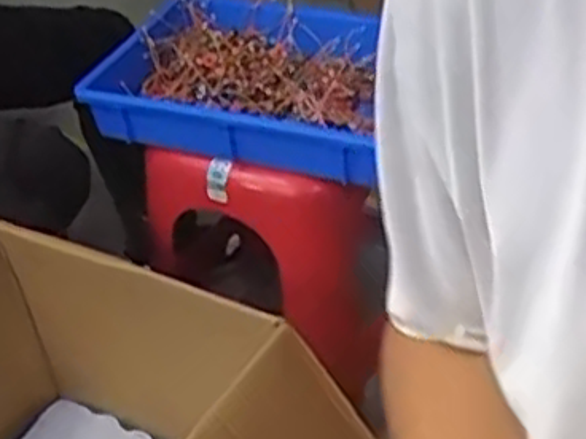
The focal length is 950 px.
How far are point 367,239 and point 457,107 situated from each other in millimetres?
1006

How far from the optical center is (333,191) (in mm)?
1260

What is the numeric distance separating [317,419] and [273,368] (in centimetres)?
9.4

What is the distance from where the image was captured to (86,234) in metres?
1.619

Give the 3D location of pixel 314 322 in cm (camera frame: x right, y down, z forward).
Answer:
(2.9, 14.0, 129.6)

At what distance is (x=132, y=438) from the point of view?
138.2 cm

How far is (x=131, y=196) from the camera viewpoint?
150.5 cm

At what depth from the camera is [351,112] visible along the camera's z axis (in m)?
1.272

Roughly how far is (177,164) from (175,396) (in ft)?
1.186

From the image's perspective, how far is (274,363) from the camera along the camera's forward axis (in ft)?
3.278

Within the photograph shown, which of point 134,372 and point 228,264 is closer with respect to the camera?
point 134,372

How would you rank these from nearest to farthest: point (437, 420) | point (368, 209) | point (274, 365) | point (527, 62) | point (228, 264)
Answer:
point (527, 62)
point (437, 420)
point (274, 365)
point (368, 209)
point (228, 264)

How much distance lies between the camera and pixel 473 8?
0.980 ft

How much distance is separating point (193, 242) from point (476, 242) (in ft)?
4.338

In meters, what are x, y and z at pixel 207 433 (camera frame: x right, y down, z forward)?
(-0.083, 0.210, 0.932)

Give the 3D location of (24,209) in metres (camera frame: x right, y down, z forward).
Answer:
(-0.345, -0.013, 1.224)

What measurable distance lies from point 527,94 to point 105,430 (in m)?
1.205

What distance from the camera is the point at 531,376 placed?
1.180 ft

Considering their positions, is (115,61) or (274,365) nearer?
(274,365)

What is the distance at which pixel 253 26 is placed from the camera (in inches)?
56.66

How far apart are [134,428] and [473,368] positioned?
3.361ft

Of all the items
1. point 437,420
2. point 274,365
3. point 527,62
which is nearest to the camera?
point 527,62
